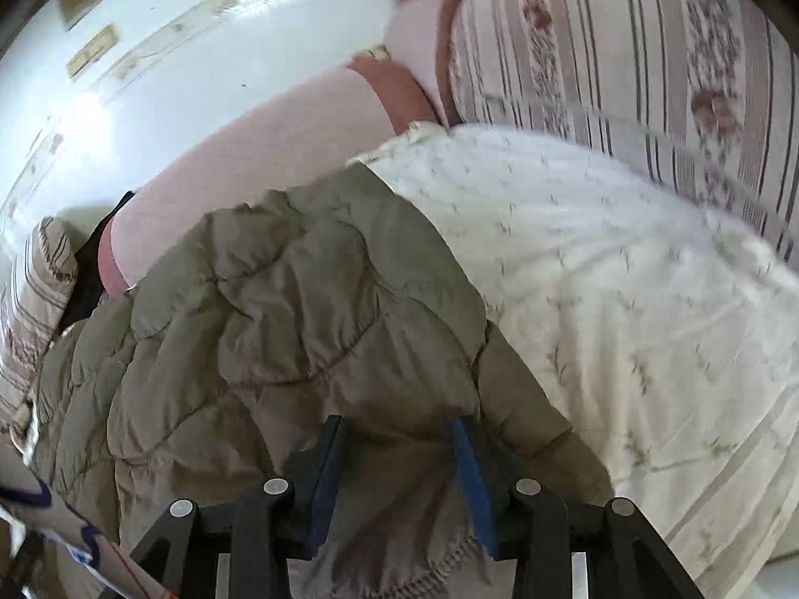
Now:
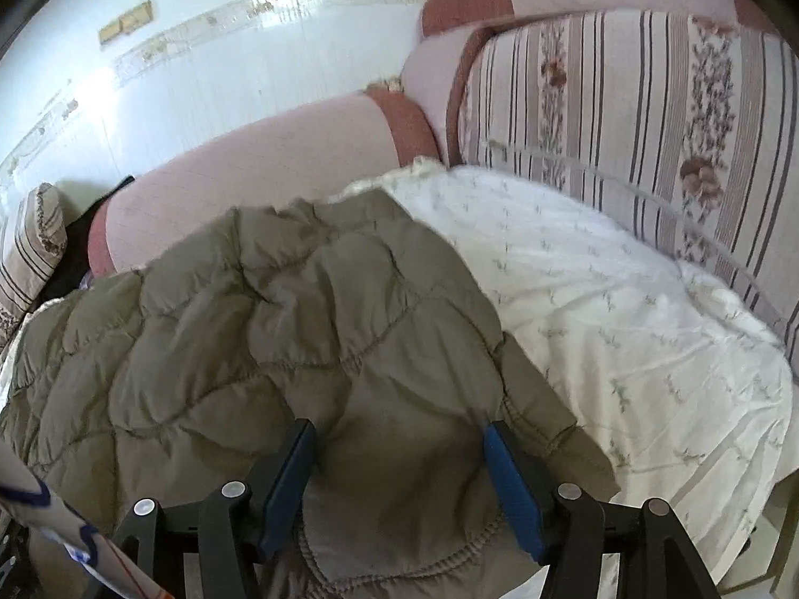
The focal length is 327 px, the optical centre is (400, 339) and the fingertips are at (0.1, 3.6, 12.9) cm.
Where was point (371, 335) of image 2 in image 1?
[339, 346]
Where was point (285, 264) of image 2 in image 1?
[258, 268]
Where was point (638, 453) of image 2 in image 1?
[660, 446]
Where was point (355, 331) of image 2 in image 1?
[322, 343]
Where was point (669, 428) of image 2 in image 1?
[697, 413]
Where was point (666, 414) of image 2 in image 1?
[694, 395]
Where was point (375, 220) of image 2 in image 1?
[349, 203]
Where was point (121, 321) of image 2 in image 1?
[116, 347]
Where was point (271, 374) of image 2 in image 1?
[240, 394]
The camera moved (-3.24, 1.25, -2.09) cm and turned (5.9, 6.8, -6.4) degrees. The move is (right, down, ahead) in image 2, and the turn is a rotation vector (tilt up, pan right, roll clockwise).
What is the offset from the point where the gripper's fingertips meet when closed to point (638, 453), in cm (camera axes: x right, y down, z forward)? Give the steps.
Same point in image 1: (660, 446)
Lens distortion: large, but it has little effect on this depth
With the camera's turn undone = (660, 446) rotated by (-5.9, -6.8, 6.4) degrees = (597, 500)
Parallax in y = 500 - 453 = 47 px
Pixels from centre = 500 - 339 = 161 px
Depth = (focal length * move down - pixels from centre * move ahead) / parallax = (327 * 1.25 - 161 * (-2.09)) / 47 = (408.75 - (-336.49)) / 47 = 745.24 / 47 = 15.9 cm
Right of the camera ≈ 15.3 cm
Down from the camera ≈ 7.4 cm
From the fingertips = (right, down, depth) - fingertips = (15.3, 7.4, 15.9) - (0.1, 3.6, 12.9) = (15.2, 3.8, 3.0) cm
Between the fingers? no
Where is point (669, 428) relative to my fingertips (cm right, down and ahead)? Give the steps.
Same point in image 1: (697, 413)
Lens distortion: large, but it has little effect on this depth
With the camera's turn undone = (697, 413) rotated by (-5.9, -6.8, 6.4) degrees = (630, 470)
Parallax in y = 470 - 428 = 42 px
Pixels from centre = 470 - 339 = 131 px
Depth = (focal length * move down - pixels from centre * move ahead) / parallax = (327 * 1.25 - 131 * (-2.09)) / 42 = (408.75 - (-273.79)) / 42 = 682.54 / 42 = 16.3 cm
Right of the camera ≈ 18.8 cm
Down from the camera ≈ 6.2 cm
From the fingertips = (right, down, depth) - fingertips = (18.8, 6.2, 16.3) - (0.1, 3.6, 12.9) = (18.7, 2.6, 3.4) cm
Between the fingers? no
